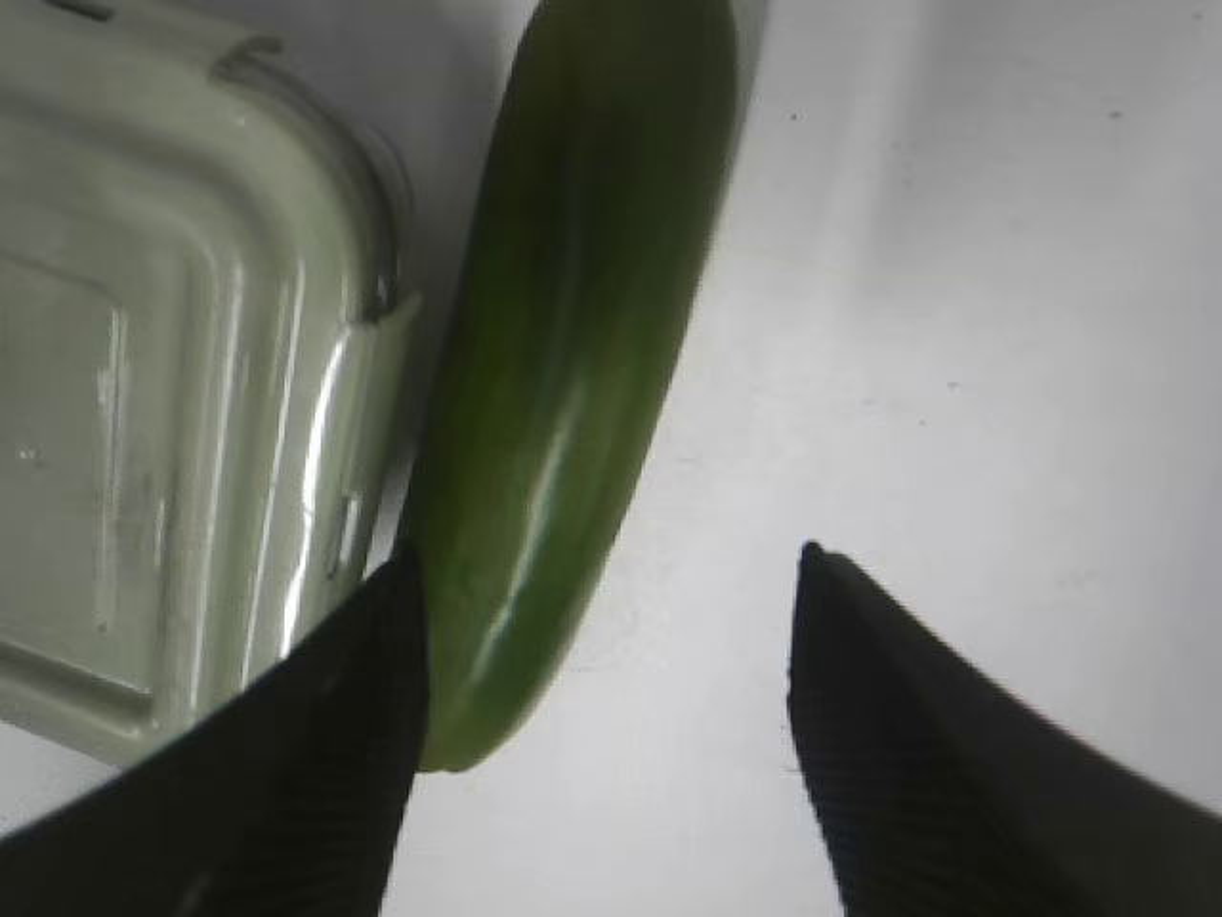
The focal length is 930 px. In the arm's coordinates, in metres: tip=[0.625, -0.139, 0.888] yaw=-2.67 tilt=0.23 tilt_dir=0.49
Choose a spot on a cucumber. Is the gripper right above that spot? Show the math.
Cucumber: pixel (573, 381)
Where the gripper would land: (694, 375)
Offset right in the picture ≈ -0.017 m
Offset up in the picture ≈ 0.013 m
Picture right, in the arm's axes = (cos(yaw), sin(yaw)) = (cos(-2.67), sin(-2.67)) = (-0.891, -0.454)
Picture up, in the arm's axes = (-sin(yaw), cos(yaw)) = (0.454, -0.891)
Move = offset right * picture right + offset up * picture up = -0.017 * (-0.891, -0.454) + 0.013 * (0.454, -0.891) = (0.021, -0.004) m
Goal = tip + move = (0.625, -0.139) + (0.021, -0.004) = (0.646, -0.143) m
Length of the move = sqrt(0.021^2 + (-0.004)^2) = 0.021 m
Lined up (within 0.02 m)? 0.021 >= 0.02, so no
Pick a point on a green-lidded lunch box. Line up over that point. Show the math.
Green-lidded lunch box: pixel (170, 381)
Where the gripper would land: (694, 375)
Offset right in the picture ≈ -0.079 m
Offset up in the picture ≈ 0.015 m
Picture right, in the arm's axes = (cos(yaw), sin(yaw)) = (cos(-2.67), sin(-2.67)) = (-0.891, -0.454)
Picture up, in the arm's axes = (-sin(yaw), cos(yaw)) = (0.454, -0.891)
Move = offset right * picture right + offset up * picture up = -0.079 * (-0.891, -0.454) + 0.015 * (0.454, -0.891) = (0.077, 0.023) m
Goal = tip + move = (0.625, -0.139) + (0.077, 0.023) = (0.702, -0.116) m
Length of the move = sqrt(0.077^2 + 0.023^2) = 0.080 m
Lined up before moving (within 0.02 m)? 0.080 >= 0.02, so no
